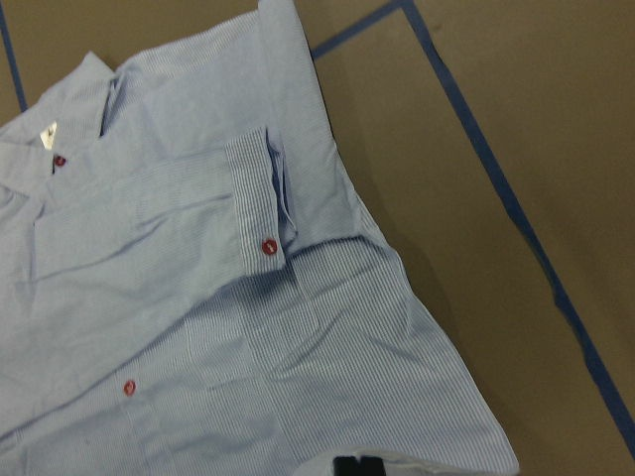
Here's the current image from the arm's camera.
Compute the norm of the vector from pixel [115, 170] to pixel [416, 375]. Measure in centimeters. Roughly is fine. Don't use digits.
thirty-three centimetres
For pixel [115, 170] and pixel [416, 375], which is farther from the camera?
pixel [115, 170]
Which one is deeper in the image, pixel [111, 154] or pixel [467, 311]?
pixel [111, 154]
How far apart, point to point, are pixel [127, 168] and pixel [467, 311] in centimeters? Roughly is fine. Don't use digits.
thirty-three centimetres
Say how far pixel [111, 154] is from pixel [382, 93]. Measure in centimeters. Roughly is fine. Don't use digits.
twenty-seven centimetres
